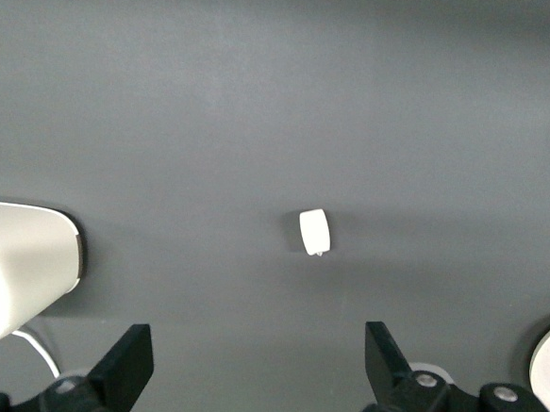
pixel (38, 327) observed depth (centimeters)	59.9
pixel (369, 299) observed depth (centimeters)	56.4
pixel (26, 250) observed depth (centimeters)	45.0
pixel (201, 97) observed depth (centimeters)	50.7
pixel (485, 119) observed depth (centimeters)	49.9
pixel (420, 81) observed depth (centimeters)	49.1
